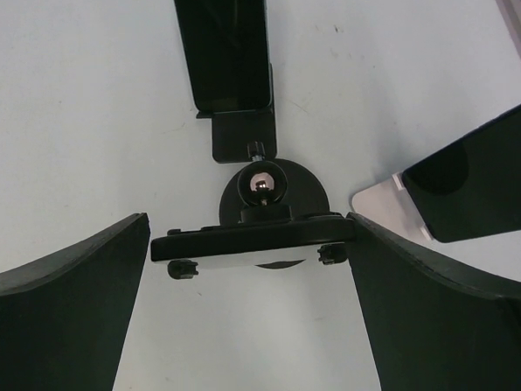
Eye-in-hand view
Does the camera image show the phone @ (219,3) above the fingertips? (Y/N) Y
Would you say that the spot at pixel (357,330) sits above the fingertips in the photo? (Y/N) N
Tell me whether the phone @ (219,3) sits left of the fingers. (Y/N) Y
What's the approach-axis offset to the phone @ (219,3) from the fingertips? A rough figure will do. 0.19 metres
